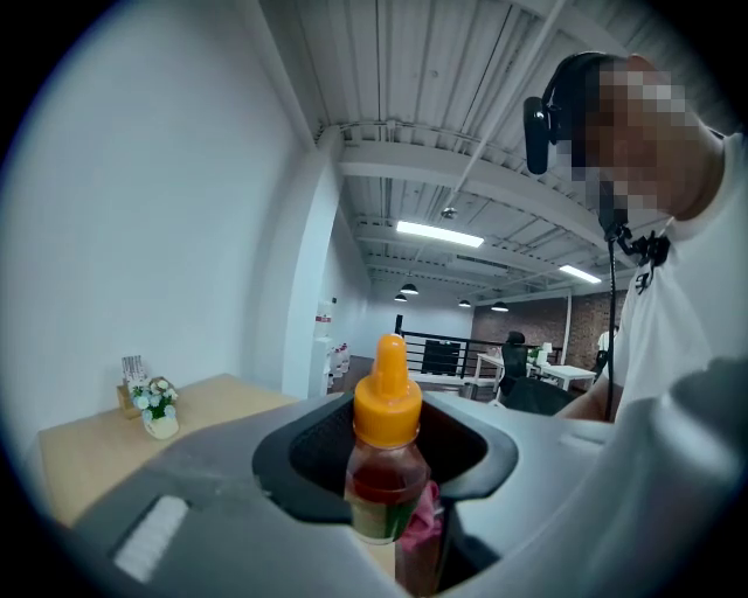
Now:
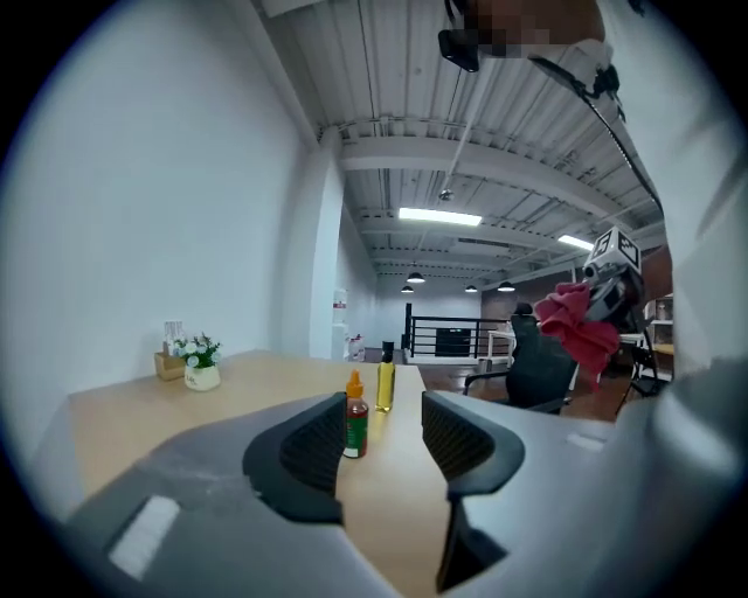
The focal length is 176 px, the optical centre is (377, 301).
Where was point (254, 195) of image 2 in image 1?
[229, 203]
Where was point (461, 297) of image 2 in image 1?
[453, 310]
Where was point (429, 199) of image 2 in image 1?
[431, 212]
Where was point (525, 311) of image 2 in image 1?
[517, 340]
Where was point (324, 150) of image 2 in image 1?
[321, 151]
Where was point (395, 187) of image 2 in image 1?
[396, 197]
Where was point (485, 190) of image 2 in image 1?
[491, 210]
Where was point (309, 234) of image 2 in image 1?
[292, 246]
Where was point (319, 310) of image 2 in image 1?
[298, 329]
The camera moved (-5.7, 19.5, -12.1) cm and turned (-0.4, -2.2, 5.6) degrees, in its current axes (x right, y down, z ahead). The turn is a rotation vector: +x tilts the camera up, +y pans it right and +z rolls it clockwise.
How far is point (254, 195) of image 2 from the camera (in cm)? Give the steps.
Match in image 1: (229, 203)
Lens distortion: too large to triangulate
Depth by eye ≈ 86.0 cm
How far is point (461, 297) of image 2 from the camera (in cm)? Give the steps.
Match in image 1: (453, 310)
Lens distortion: small
With the camera's turn undone = (453, 310) rotated by (0.4, 2.2, -5.6) degrees = (462, 301)
Disparity in y = 301 - 297 = 4 px, too small to triangulate
Depth by eye ≈ 440.4 cm
